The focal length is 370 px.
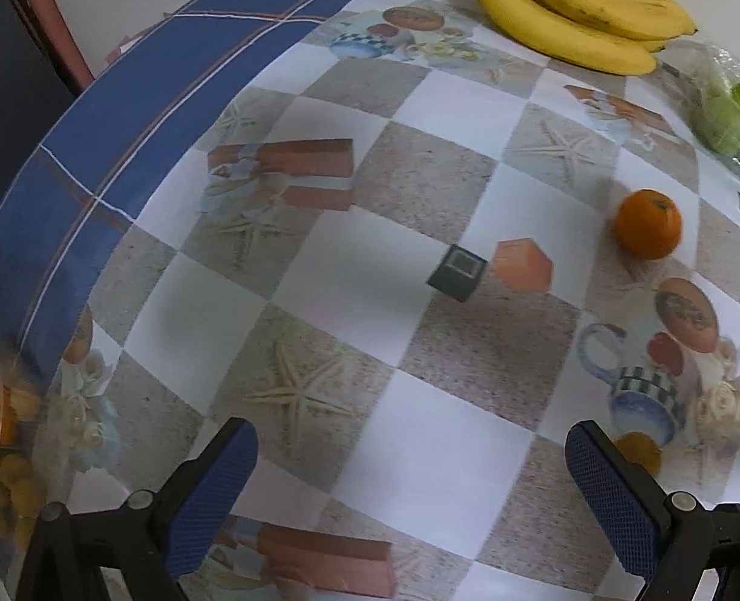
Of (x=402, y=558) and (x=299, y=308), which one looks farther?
(x=299, y=308)

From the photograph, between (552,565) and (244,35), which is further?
(244,35)

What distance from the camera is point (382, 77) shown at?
0.709 ft

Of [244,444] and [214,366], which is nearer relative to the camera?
[244,444]

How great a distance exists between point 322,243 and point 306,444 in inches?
3.63

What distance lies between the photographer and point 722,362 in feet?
0.443

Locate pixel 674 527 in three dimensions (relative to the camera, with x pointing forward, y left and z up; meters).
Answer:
(0.047, -0.063, -0.049)

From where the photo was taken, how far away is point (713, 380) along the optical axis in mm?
133

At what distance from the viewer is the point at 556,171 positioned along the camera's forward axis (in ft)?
0.593

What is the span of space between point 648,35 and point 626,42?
22 mm

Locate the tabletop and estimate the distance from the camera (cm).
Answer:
(342, 250), 17.5 cm

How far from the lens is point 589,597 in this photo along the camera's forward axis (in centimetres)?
10.8

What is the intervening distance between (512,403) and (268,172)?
6.82 inches

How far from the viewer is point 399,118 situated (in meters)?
0.200

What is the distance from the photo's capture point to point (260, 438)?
0.149 m

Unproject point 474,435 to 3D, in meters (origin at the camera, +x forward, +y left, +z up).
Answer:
(0.142, -0.043, -0.056)

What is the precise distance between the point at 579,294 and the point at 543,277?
0.065 feet

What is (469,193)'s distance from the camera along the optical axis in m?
0.180
